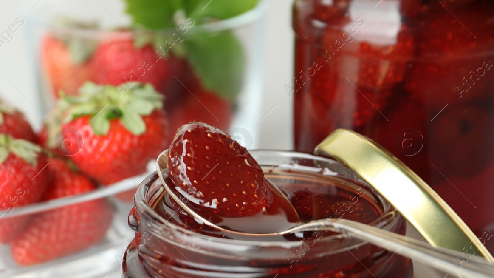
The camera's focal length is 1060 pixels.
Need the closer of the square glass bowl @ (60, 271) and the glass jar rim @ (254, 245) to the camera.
The glass jar rim

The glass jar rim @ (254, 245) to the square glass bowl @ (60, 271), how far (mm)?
117 mm

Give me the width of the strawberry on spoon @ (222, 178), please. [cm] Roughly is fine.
2 cm

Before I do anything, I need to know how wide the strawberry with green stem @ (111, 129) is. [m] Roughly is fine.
0.04 m

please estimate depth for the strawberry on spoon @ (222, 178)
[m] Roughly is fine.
0.29 m

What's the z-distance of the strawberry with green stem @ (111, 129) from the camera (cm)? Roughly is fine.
36 cm

